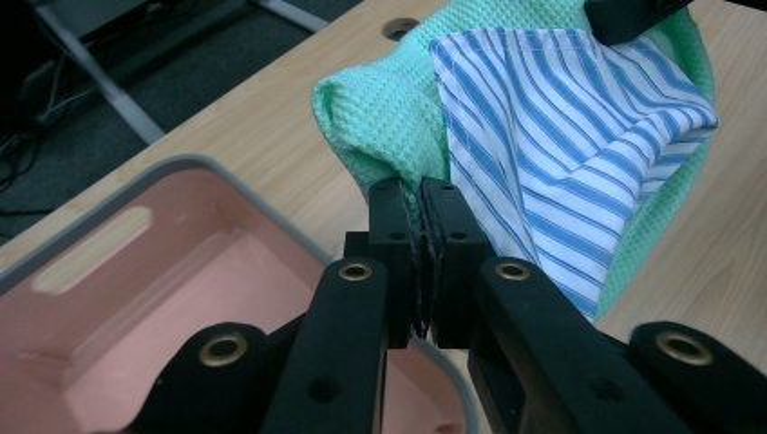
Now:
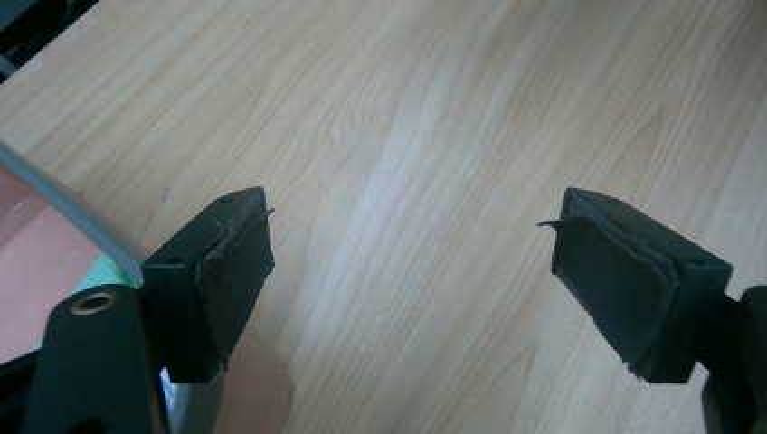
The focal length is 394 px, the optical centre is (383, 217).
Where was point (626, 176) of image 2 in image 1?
[700, 315]
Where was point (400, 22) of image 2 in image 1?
hidden
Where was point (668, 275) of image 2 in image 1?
on the gripper
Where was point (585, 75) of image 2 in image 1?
[670, 229]
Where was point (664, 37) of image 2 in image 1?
[731, 212]
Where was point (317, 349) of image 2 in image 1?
hidden
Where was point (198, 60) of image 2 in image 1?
hidden
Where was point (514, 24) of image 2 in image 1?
hidden
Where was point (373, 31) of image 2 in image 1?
hidden
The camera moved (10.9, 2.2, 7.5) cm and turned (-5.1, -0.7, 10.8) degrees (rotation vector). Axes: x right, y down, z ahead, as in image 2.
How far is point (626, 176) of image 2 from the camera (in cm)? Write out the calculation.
Match in image 1: (700, 315)
Lens distortion: small
With the camera's turn undone = (700, 315) rotated by (5.1, 0.7, -10.8) degrees = (714, 218)
Disparity in x = 714 − 626 = 88 px
Pixels from centre = 714 − 383 = 331 px
Depth = (focal length × move right − pixels from centre × move ahead) ÷ disparity = (394 × 10.9 − 331 × 7.5) ÷ 88 = (4294.6 − 2482.5) ÷ 88 = 1812.1 ÷ 88 = 20.6 cm
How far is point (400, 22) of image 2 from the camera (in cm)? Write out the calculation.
Match in image 1: hidden, so can't triangulate
Depth ≈ 28.1 cm
